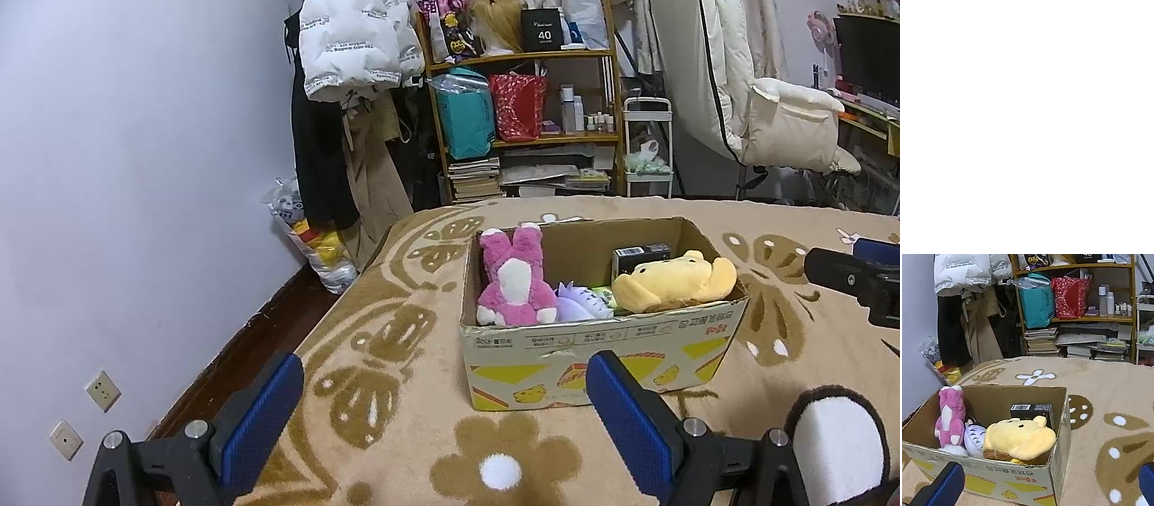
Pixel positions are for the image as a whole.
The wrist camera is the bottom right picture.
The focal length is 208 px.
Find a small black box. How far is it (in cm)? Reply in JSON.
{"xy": [1030, 411], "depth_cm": 31.2}
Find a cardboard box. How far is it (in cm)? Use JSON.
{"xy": [1018, 479], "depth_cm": 22.4}
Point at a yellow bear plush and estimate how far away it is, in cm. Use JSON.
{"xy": [1018, 438], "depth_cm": 22.5}
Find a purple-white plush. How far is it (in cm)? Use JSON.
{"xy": [974, 438], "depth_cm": 29.1}
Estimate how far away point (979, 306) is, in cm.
109.0
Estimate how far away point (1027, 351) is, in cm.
128.7
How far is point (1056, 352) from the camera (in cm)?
126.5
